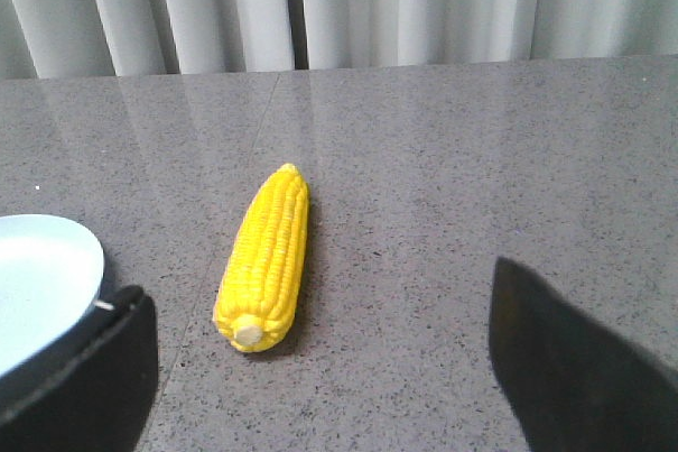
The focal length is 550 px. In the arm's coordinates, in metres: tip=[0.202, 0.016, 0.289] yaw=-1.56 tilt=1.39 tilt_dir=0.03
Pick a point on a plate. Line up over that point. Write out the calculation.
Plate: pixel (31, 267)
Where the gripper would land: below the picture
Error right in the picture ≈ -0.237 m
Error up in the picture ≈ 0.232 m
Picture right, in the arm's axes = (cos(yaw), sin(yaw)) = (cos(-1.56), sin(-1.56)) = (0.011, -1.000)
Picture up, in the arm's axes = (-sin(yaw), cos(yaw)) = (1.000, 0.011)
Move = error right × picture right + error up × picture up = -0.237 × (0.011, -1.000) + 0.232 × (1.000, 0.011) = (0.229, 0.240) m
Target = tip + move = (0.202, 0.016) + (0.229, 0.240) = (0.431, 0.256) m
Length of the move = √(0.229² + 0.240²) = 0.332 m
Already lined up (within 0.02 m)? 0.332 ≥ 0.02, so no
